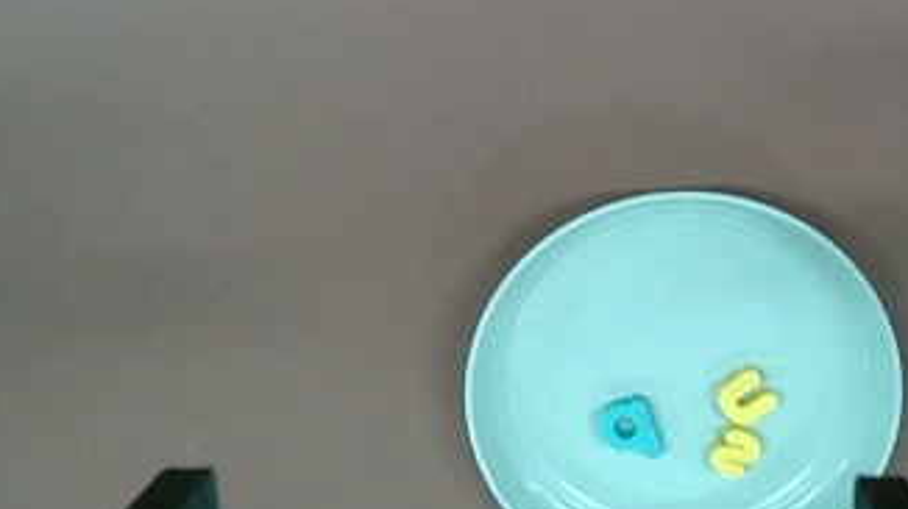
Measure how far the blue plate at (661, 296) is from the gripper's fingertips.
The gap is 33.8 cm.
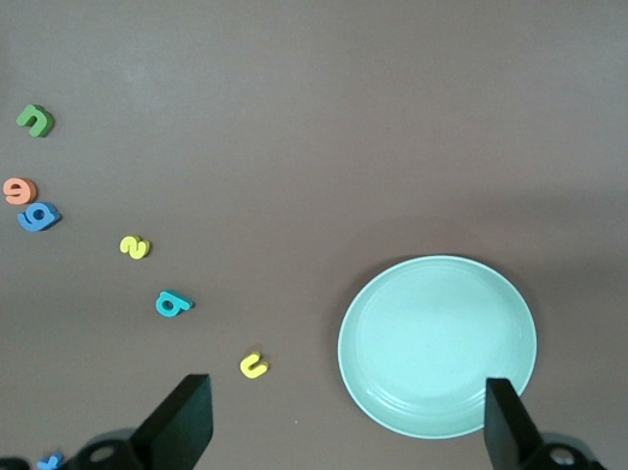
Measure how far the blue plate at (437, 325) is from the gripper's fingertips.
The gap is 32.6 cm.
